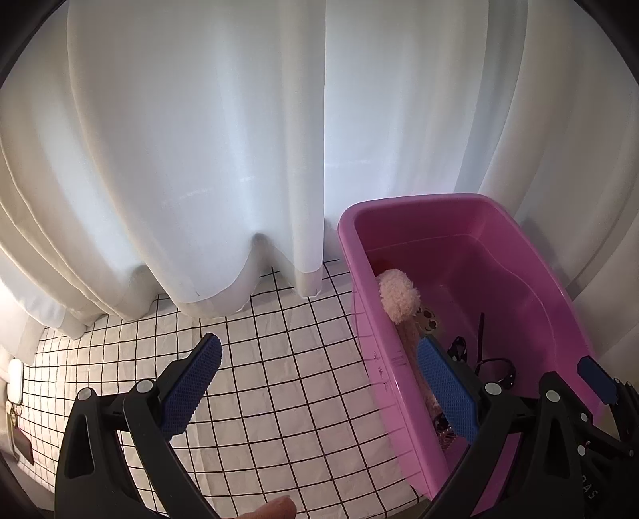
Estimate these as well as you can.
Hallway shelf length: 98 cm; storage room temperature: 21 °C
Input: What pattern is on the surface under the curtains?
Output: It has a grid of thin black lines on white.
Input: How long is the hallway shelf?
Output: The hallway shelf is 98 cm long.
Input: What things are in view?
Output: White curtains, pink tub, fluffy pale pink ball, dark items, grid-patterned surface, black grippers with blue pads, a fingertip
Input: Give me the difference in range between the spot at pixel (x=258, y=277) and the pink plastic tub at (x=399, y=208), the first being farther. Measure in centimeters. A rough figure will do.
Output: 16cm.
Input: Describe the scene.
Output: A pink plastic tub sits on a white surface with a dark grid, in front of white curtains. Inside the tub are a fluffy pale pink ball and some dark items. Black gripper jaws with blue pads reach in from the bottom of the view.
